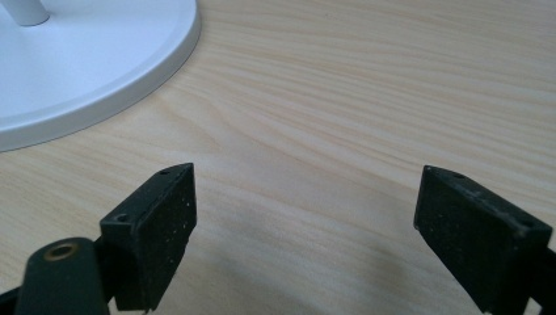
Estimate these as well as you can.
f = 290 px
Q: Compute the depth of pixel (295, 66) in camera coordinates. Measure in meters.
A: Somewhere near 0.181 m.
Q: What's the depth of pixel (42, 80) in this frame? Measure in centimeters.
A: Approximately 15.0 cm.
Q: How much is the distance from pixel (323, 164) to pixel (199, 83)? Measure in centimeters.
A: Looks like 8.8 cm.
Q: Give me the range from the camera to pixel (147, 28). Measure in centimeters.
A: 18.3 cm from the camera.
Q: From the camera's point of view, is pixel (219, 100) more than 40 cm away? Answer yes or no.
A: No
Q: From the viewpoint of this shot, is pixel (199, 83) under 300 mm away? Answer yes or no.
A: Yes
